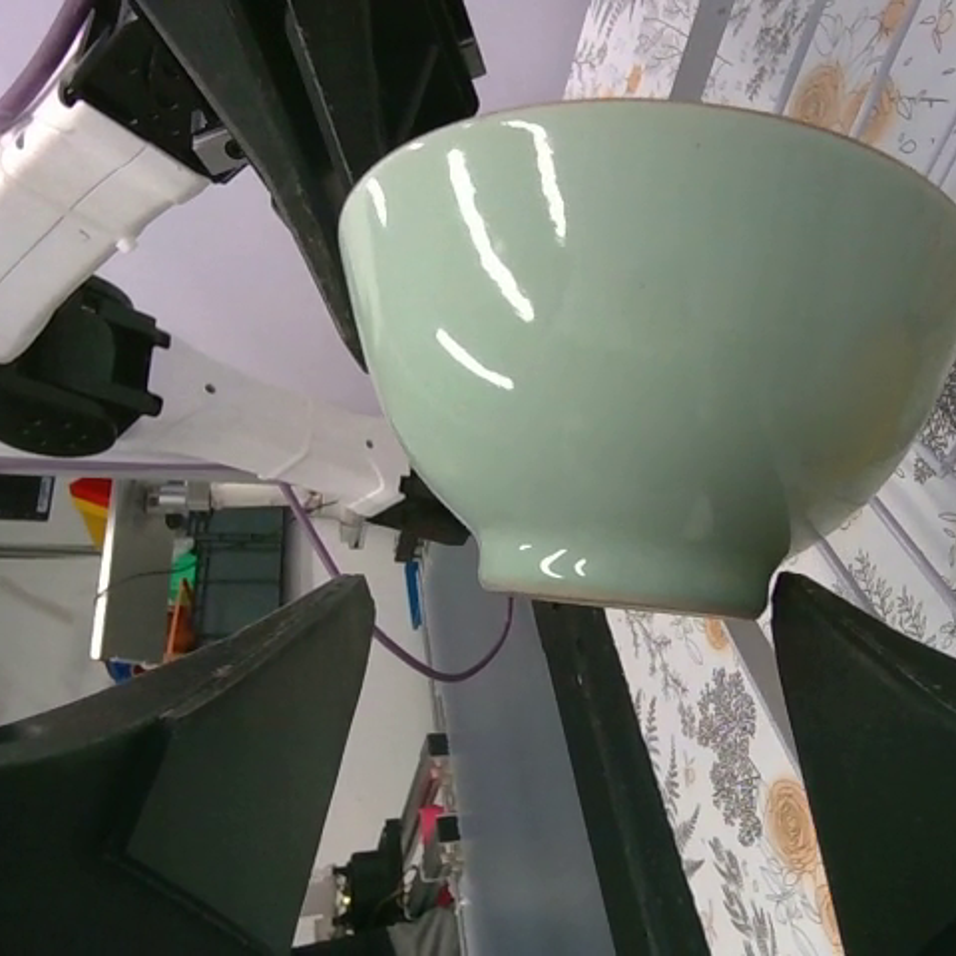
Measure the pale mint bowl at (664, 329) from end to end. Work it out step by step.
Physical span: about 9.5 cm
Endpoints: (359, 328), (940, 381)
Span in the image = sqrt((940 - 359)^2 + (381 - 328)^2) = 583 px
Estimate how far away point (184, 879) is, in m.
0.08
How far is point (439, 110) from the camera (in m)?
0.19
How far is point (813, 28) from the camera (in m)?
0.36
